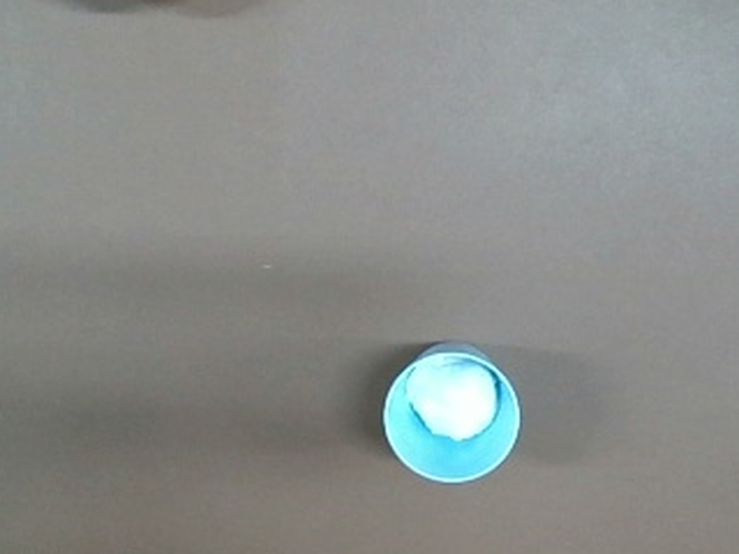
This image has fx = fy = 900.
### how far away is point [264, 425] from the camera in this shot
59.5 cm

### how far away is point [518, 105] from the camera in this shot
55.4 cm

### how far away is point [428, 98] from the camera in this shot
56.0 cm

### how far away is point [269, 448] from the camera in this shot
59.7 cm

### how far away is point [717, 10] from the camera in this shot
53.5 cm

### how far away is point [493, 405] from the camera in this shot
55.7 cm

